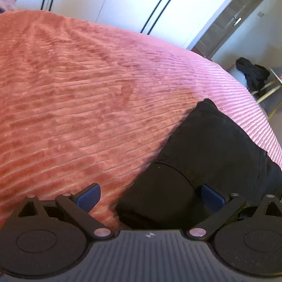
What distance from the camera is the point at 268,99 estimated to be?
1560mm

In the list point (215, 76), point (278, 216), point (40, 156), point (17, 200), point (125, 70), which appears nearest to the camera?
point (278, 216)

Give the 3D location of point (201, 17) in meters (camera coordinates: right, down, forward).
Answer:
(0.524, -1.136, 1.076)

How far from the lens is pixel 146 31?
1.161 metres

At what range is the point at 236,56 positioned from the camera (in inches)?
75.29

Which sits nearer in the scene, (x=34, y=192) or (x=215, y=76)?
(x=34, y=192)

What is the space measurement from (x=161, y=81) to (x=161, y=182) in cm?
24.1

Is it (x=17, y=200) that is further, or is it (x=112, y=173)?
(x=112, y=173)

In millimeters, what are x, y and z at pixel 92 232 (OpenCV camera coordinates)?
(-22, 40, 61)

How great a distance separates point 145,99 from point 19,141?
213mm

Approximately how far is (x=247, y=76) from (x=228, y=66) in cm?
59.6

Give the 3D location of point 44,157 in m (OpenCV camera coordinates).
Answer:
(-0.112, 0.017, 0.163)

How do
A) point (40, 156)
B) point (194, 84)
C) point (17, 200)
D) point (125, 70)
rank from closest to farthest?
1. point (17, 200)
2. point (40, 156)
3. point (125, 70)
4. point (194, 84)

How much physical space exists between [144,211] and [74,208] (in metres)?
0.080

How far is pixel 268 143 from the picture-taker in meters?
0.418

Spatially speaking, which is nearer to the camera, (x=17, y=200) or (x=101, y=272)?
(x=101, y=272)

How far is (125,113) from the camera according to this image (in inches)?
9.68

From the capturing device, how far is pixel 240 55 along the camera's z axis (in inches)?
72.81

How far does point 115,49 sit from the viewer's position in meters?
0.336

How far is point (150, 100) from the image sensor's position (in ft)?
0.931

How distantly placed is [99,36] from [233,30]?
2.675m

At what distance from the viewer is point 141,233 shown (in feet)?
0.197

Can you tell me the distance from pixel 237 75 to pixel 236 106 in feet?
5.520
